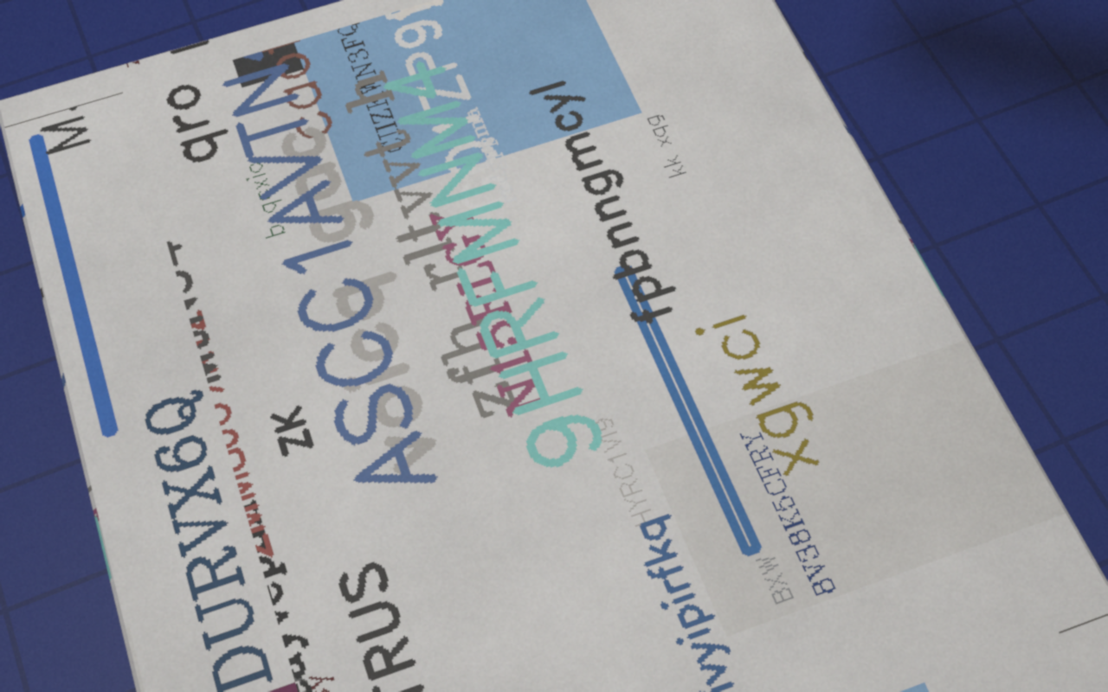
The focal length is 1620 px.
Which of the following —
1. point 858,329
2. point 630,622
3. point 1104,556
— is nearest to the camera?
point 630,622

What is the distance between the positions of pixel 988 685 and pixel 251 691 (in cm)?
12.3

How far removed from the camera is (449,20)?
0.344m

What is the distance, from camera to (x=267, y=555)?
28.4 centimetres

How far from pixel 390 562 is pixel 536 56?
0.379ft

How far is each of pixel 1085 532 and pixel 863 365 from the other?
6.6 centimetres

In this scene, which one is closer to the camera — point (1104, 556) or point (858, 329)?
point (858, 329)

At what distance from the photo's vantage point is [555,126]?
329 millimetres

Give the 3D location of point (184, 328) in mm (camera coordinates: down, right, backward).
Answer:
(-3, -70, -308)

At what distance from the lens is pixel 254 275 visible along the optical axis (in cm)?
31.4

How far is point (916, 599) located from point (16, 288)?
21.0 centimetres

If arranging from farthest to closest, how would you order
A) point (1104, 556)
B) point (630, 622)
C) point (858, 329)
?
point (1104, 556) → point (858, 329) → point (630, 622)

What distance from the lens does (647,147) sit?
1.069 feet

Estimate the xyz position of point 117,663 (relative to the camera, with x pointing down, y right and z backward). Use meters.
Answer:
(0.063, -0.086, -0.320)

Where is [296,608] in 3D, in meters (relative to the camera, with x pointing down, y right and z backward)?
(0.045, -0.044, -0.279)

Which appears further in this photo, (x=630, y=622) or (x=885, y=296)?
(x=885, y=296)

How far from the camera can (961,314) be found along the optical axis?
0.353 meters

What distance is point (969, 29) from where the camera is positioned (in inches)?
15.46

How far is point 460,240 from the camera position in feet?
1.037

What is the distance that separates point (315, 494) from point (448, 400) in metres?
0.030

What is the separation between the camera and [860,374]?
29.9cm

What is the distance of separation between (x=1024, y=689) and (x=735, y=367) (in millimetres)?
76

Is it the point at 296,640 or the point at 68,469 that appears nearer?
the point at 296,640
